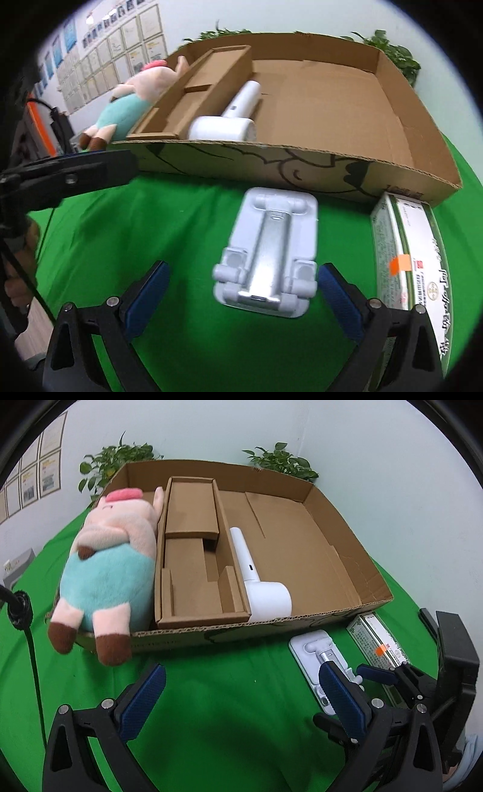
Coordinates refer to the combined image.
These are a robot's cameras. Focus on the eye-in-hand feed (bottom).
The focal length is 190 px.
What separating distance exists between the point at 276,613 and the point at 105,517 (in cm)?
20.7

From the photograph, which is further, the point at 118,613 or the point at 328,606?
the point at 328,606

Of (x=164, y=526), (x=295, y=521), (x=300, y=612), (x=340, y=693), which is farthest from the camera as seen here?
(x=295, y=521)

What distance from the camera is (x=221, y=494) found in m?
0.360

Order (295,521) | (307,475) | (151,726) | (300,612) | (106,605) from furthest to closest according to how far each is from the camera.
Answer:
(307,475) → (295,521) → (300,612) → (151,726) → (106,605)

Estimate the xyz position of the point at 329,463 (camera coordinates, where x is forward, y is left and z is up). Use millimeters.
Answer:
(671, -458, 768)

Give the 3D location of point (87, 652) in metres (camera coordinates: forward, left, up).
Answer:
(0.171, 0.197, -0.056)

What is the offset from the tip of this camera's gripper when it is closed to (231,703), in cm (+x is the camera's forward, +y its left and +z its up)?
(4.5, 1.1, -6.3)

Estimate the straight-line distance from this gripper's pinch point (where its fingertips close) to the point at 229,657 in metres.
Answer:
0.085

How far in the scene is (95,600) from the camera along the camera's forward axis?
0.358 ft

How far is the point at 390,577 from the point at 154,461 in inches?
31.65

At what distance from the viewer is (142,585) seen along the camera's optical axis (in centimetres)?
14.3

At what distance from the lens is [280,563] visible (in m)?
0.306

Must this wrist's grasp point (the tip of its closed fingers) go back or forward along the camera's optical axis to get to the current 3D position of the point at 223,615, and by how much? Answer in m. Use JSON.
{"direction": "forward", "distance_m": 0.028}

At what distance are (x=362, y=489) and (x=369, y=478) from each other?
6.9 centimetres

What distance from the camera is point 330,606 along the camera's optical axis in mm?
291

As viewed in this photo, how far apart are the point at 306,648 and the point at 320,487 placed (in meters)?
0.973

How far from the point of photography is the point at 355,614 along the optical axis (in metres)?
0.246

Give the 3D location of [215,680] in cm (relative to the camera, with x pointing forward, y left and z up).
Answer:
(18.9, 2.9, -7.7)

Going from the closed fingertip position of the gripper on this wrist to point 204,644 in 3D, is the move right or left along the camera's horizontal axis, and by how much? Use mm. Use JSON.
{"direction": "left", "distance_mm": 42}

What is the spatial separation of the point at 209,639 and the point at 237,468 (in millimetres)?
367

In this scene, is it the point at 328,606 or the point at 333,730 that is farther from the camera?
the point at 328,606

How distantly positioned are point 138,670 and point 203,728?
0.096 meters

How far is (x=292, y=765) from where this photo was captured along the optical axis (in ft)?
0.445

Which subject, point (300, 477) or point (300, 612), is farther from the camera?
point (300, 477)

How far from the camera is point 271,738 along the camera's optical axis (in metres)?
0.155

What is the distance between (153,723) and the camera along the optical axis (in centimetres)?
14.5
